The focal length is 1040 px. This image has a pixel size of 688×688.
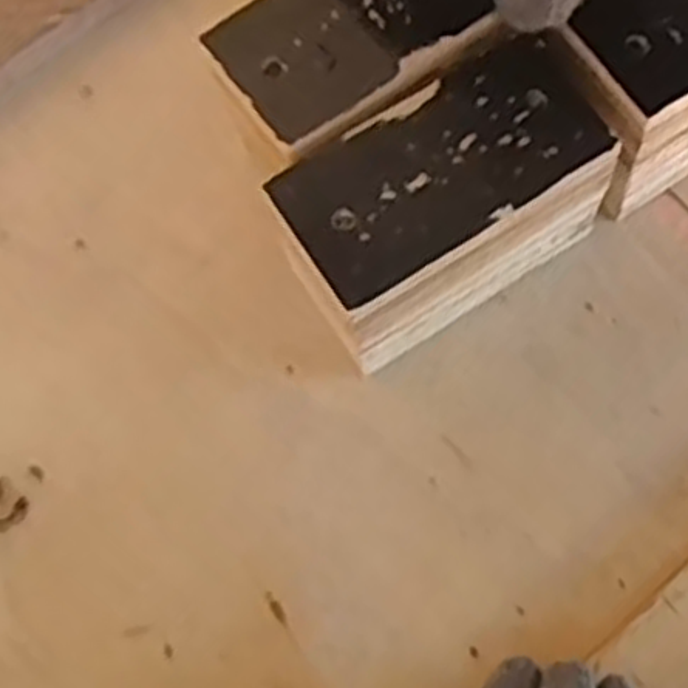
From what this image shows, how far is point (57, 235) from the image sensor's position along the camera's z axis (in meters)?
0.47

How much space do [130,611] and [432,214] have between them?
19.5cm

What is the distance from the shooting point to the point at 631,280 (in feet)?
1.45

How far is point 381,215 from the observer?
1.210ft

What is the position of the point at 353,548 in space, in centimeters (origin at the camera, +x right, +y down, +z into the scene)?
(0.5, 8.1, 41.8)

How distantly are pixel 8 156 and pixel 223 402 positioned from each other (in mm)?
151

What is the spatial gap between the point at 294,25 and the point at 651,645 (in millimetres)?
265

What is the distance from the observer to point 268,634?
41.2cm

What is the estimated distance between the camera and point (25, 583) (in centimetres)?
42.8

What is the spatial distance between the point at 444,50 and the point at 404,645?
226mm

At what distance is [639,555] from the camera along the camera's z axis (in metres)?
0.40

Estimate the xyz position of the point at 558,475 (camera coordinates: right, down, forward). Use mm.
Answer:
(88, 54, 417)

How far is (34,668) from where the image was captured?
1.360 feet

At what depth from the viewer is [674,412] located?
1.375 ft

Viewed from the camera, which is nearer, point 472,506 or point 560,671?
point 560,671

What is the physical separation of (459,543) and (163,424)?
0.428 ft

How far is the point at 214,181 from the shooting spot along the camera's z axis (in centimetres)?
47.3

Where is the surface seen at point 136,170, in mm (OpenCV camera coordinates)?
(-90, -76, 477)

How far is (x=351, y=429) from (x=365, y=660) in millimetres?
92
